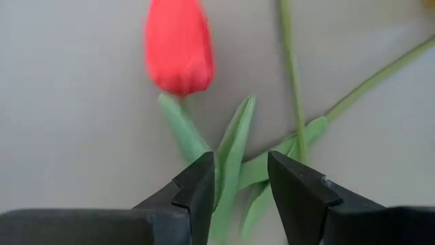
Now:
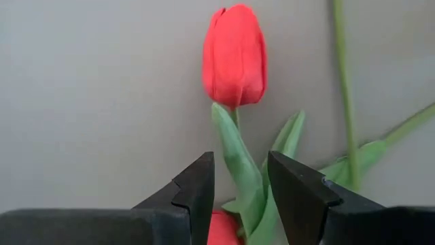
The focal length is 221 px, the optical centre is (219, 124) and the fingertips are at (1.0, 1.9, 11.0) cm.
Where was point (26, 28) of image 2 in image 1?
out of view
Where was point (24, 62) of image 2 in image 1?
out of view
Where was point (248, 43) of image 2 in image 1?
[191, 30]
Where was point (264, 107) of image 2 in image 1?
[214, 92]
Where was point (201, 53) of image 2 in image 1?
[143, 41]
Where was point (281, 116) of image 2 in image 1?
[232, 102]
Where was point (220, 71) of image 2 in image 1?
[164, 60]
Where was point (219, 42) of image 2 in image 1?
[161, 30]
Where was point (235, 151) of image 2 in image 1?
[189, 143]
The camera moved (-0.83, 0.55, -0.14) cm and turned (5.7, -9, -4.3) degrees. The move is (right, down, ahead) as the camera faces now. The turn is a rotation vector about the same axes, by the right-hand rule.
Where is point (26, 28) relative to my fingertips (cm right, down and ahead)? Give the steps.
Same point in image 1: out of view, so can't triangulate
Depth ≈ 11.6 cm
Right of the camera = (x − centre x) × depth / focal length = (26 − 219) × 11.6 / 221 = -10.1 cm
Down from the camera = (y − centre y) × depth / focal length = (28 − 124) × 11.6 / 221 = -5.0 cm
From the fingertips = (right, down, depth) − fingertips = (-10.1, -5.0, 11.6) − (1.0, 1.9, 11.0) = (-11.1, -6.9, 0.6) cm
Would the fingertips close on that exact spot? no
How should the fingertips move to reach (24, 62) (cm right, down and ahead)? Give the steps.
Same point in image 1: out of view, so can't triangulate
Depth ≈ 11.8 cm
Right of the camera = (x − centre x) × depth / focal length = (24 − 219) × 11.8 / 221 = -10.4 cm
Down from the camera = (y − centre y) × depth / focal length = (62 − 124) × 11.8 / 221 = -3.3 cm
From the fingertips = (right, down, depth) − fingertips = (-10.4, -3.3, 11.8) − (1.0, 1.9, 11.0) = (-11.4, -5.2, 0.8) cm
Would the fingertips close on that exact spot? no
